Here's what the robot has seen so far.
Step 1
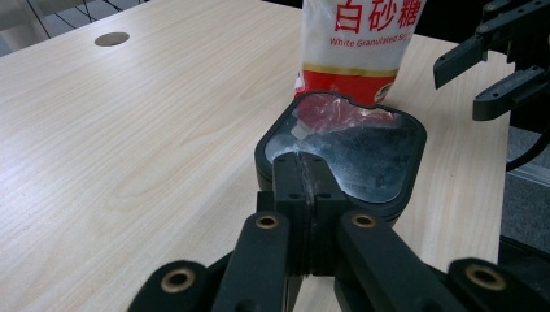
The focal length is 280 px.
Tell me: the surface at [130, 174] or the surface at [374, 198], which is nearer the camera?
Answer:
It looks like the surface at [374, 198] is nearer.
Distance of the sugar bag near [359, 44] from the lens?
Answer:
Its depth is about 21.0 cm.
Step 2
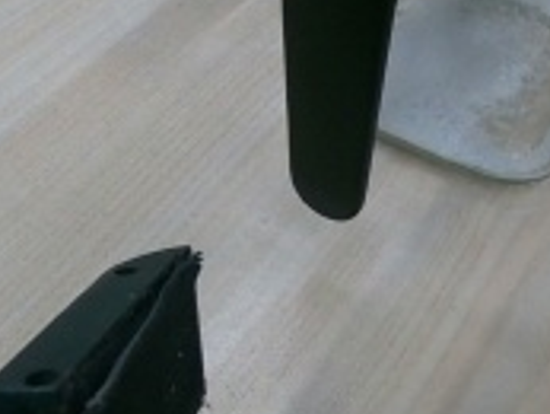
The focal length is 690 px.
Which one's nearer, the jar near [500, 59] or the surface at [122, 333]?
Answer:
Looks like the surface at [122, 333].
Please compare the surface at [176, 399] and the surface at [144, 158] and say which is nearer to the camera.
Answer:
I'd say the surface at [176, 399].
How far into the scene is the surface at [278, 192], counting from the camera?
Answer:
About 16.4 cm from the camera.
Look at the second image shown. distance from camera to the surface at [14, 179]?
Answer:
Estimated at 17.2 cm.
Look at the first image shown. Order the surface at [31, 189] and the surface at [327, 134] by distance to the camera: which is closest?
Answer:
It's the surface at [327, 134].
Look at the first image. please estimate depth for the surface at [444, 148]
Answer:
Looks like 25.7 cm.
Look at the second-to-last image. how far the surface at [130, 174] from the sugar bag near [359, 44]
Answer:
21.4 cm or so.
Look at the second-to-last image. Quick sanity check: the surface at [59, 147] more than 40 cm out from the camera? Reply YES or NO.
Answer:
NO.
